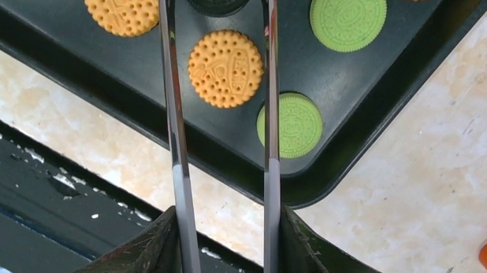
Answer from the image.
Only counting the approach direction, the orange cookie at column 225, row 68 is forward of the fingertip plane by 10.6 cm.
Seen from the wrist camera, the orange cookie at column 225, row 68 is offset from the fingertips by 0.5 cm to the left.
